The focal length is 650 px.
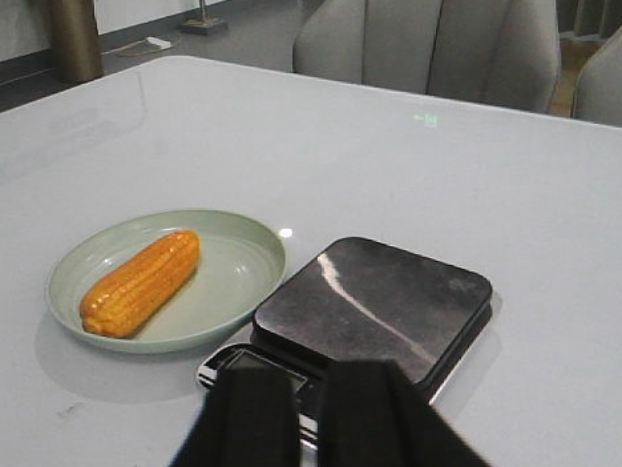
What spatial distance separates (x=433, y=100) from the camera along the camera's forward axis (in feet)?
3.131

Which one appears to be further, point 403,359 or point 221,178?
point 221,178

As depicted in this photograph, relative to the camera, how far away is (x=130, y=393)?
1.507 ft

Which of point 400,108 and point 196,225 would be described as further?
point 400,108

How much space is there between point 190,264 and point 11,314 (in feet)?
0.506

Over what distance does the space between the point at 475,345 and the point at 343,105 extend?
537 millimetres

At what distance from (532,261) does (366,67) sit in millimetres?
777

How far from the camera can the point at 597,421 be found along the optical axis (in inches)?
16.72

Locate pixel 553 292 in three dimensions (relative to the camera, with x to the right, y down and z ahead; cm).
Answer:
(19.8, 4.8, 54.3)

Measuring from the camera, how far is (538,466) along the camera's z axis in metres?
0.395

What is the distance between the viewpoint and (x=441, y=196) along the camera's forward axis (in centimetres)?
69.7

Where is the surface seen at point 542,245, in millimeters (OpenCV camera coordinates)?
(212, 11, 607)

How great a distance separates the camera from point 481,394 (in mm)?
446

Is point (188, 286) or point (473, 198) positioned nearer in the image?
point (188, 286)

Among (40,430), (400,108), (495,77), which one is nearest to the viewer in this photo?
(40,430)

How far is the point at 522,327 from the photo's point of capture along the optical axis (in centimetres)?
50.5

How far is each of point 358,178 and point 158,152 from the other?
0.266 metres

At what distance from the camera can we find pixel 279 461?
0.085m

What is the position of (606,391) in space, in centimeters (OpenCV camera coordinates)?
(19.7, 10.6, 44.6)

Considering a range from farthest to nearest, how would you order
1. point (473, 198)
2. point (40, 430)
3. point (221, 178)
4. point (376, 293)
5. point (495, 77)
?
point (495, 77) → point (221, 178) → point (473, 198) → point (376, 293) → point (40, 430)

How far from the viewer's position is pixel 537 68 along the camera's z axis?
3.446ft

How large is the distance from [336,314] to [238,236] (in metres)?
0.177

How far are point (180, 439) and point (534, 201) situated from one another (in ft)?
1.434
